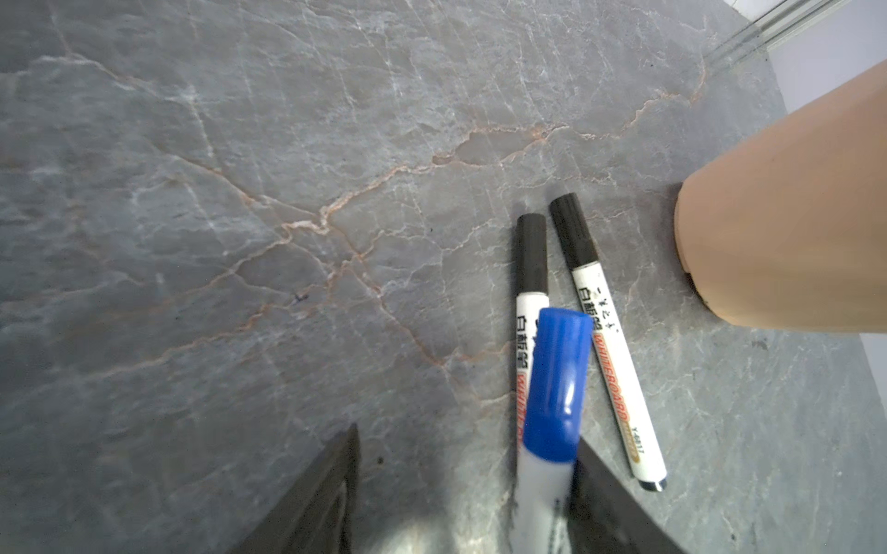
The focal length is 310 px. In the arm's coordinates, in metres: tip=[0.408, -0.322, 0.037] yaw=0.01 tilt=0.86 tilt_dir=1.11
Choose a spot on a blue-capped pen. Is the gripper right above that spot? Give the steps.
Blue-capped pen: at (553, 384)
Going straight down, the gripper lands at: (421, 440)
Offset right in the image: about 0.012 m
Offset up in the image: about 0.019 m
Image right, in the arm's axes = (cos(yaw), sin(yaw)) = (cos(0.01), sin(0.01)) = (1.000, 0.010)
Image up, in the arm's axes = (-sin(yaw), cos(yaw)) = (-0.010, 1.000)
Move = offset right * image right + offset up * image up = 0.012 * (1.000, 0.010) + 0.019 * (-0.010, 1.000) = (0.012, 0.019) m
New position = tip + move = (0.408, -0.322) + (0.012, 0.019) = (0.420, -0.303) m
Length of the move = sqrt(0.012^2 + 0.019^2) = 0.022 m
Lined up (within 0.02 m)? 0.022 >= 0.02, so no
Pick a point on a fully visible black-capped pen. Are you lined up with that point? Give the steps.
Fully visible black-capped pen: at (613, 354)
Going straight down, the gripper lands at: (421, 440)
Offset right in the image: about 0.092 m
Offset up in the image: about 0.028 m
Image right, in the arm's axes = (cos(yaw), sin(yaw)) = (cos(0.01), sin(0.01)) = (1.000, 0.010)
Image up, in the arm's axes = (-sin(yaw), cos(yaw)) = (-0.010, 1.000)
Move = offset right * image right + offset up * image up = 0.092 * (1.000, 0.010) + 0.028 * (-0.010, 1.000) = (0.092, 0.029) m
New position = tip + move = (0.408, -0.322) + (0.092, 0.029) = (0.500, -0.293) m
Length of the move = sqrt(0.092^2 + 0.029^2) = 0.096 m
Lined up (within 0.02 m)? 0.096 >= 0.02, so no
